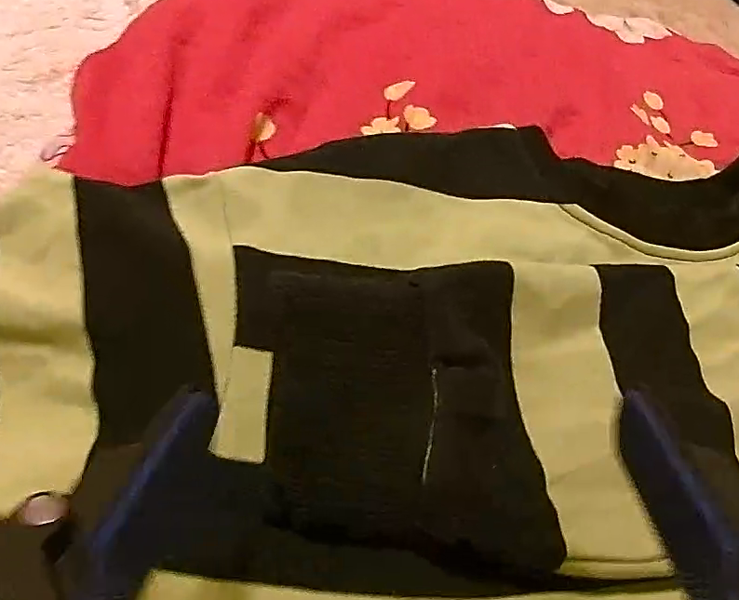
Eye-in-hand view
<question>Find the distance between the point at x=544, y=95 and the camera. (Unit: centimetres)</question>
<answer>31.9</answer>
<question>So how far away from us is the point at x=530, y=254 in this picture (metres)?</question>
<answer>0.233</answer>
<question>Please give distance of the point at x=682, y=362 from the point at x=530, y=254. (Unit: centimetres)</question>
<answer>7.8</answer>
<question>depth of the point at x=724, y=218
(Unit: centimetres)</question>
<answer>25.4</answer>
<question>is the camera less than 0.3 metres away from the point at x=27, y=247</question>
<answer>yes</answer>
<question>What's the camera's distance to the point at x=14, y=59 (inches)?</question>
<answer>13.2</answer>
